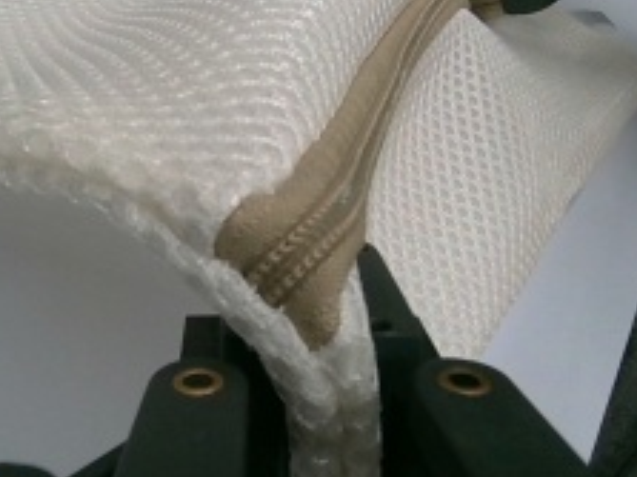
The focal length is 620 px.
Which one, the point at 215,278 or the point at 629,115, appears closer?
the point at 215,278

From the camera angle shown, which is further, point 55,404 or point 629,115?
point 629,115

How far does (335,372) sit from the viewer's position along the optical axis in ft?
0.26

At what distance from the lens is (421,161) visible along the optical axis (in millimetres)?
160

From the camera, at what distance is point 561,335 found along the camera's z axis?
0.19m

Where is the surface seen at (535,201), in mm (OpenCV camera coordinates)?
(61, -10, 187)

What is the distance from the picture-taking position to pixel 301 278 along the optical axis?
7.9 centimetres

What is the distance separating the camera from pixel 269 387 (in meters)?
0.08

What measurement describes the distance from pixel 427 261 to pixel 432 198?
20 mm

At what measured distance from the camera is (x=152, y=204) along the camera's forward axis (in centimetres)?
7.6

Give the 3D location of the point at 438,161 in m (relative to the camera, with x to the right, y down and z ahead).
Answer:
(0.030, -0.020, 0.165)

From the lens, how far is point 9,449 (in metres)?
0.11

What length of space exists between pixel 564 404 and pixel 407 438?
12.0cm

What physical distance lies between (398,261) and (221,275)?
6.7cm

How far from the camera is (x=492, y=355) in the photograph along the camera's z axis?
17.8 cm

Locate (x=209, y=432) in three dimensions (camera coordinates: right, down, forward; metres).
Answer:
(-0.011, 0.020, 0.062)

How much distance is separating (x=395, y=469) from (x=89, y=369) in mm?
77

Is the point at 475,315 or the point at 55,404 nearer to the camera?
the point at 55,404

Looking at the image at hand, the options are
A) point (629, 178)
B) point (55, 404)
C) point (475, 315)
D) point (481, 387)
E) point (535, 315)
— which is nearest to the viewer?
point (481, 387)

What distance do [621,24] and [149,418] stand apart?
0.34 metres

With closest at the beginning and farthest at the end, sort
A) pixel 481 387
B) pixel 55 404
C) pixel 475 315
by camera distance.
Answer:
pixel 481 387, pixel 55 404, pixel 475 315

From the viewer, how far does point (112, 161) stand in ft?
0.26
